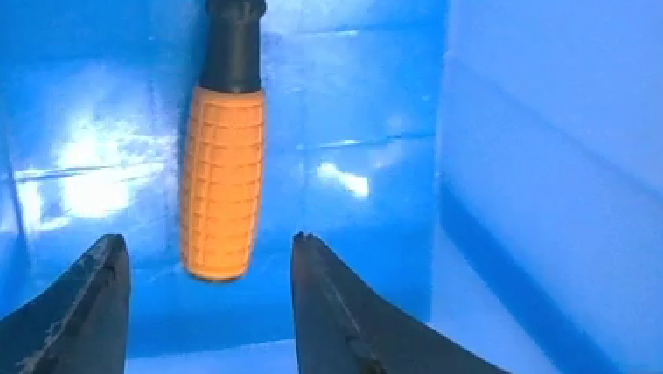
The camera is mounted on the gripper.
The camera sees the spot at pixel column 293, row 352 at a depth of 23.6cm.
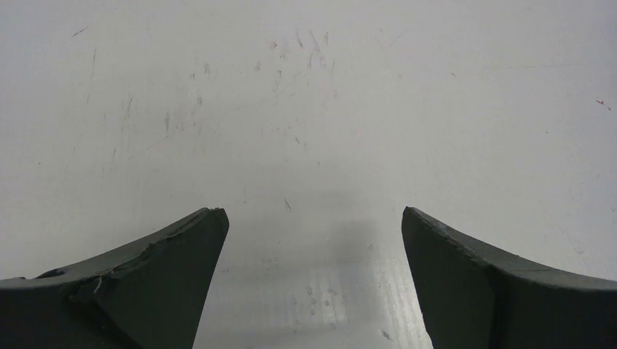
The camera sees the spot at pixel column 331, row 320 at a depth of 18.9cm.
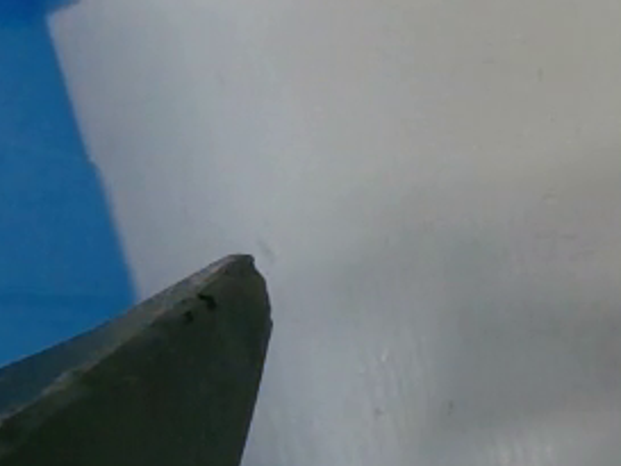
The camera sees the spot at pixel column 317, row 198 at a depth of 25.1cm.
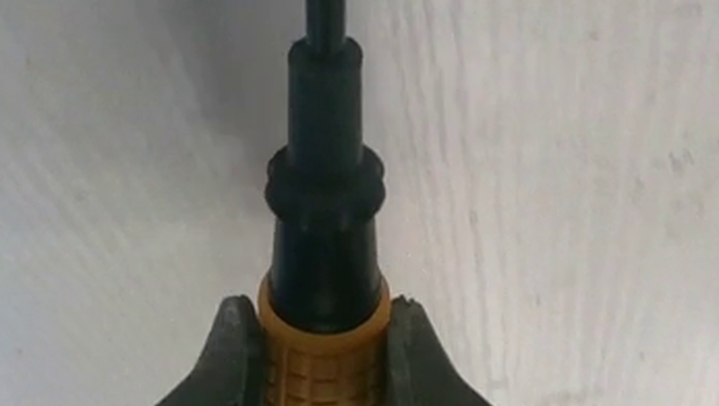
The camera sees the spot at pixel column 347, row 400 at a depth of 9.5cm.
